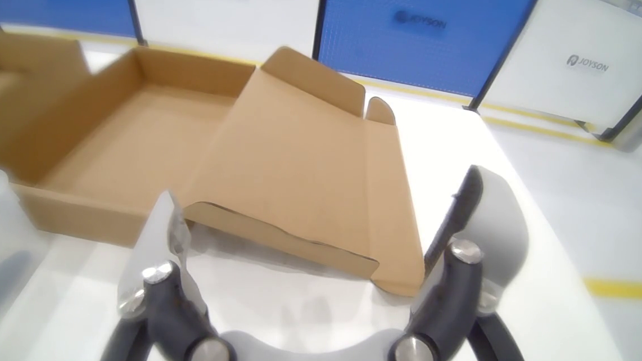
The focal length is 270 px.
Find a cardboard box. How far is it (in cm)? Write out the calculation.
Location: (272, 156)
Endpoints: (39, 117), (407, 182)
Size in the image = √((407 − 39)² + (182 − 117)²) = 374 px
Actual size ≈ 48.5 cm
Distance from the camera = focal length × actual size / size in the image = 270 × 48.5 / 374 = 35.0 cm
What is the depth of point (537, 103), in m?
2.468
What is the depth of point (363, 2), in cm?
194.0
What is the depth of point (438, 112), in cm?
57.6
